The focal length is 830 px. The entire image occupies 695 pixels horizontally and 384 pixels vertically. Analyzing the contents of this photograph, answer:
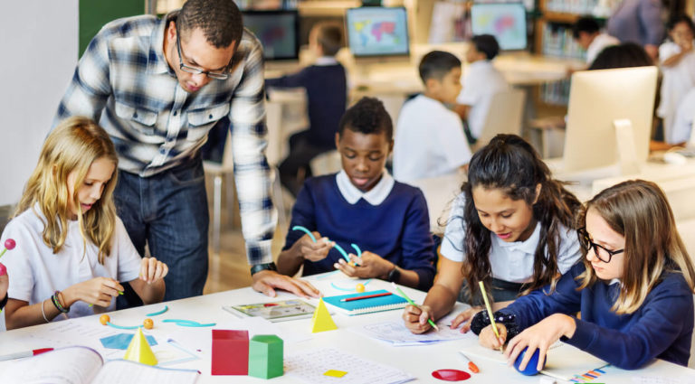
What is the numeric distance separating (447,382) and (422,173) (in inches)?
89.2

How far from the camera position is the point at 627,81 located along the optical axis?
320cm

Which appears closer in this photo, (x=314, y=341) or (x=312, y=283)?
(x=314, y=341)

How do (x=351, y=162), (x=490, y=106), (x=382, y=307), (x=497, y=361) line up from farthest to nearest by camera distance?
(x=490, y=106) → (x=351, y=162) → (x=382, y=307) → (x=497, y=361)

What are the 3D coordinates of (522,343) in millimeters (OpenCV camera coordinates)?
(341, 296, 1623)

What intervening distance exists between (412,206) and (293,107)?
378 cm

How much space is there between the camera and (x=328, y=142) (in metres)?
5.33

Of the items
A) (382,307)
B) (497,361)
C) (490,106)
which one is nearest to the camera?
(497,361)

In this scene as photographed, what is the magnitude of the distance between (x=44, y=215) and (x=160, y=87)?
0.45 m

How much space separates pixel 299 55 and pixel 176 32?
4.19 meters

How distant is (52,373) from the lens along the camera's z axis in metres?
1.35

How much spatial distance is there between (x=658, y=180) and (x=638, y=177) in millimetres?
196

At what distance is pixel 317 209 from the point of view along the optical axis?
8.67 ft

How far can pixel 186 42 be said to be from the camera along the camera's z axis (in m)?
1.97

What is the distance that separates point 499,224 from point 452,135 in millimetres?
1812

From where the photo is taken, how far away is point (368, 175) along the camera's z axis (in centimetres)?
256

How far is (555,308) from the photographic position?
195 centimetres

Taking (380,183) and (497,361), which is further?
(380,183)

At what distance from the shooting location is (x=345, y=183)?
103 inches

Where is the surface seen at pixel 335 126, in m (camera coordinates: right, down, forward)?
(-0.08, -0.42, 5.30)

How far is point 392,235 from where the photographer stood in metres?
2.57

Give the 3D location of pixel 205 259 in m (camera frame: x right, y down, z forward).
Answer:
(-0.43, 0.21, 2.52)
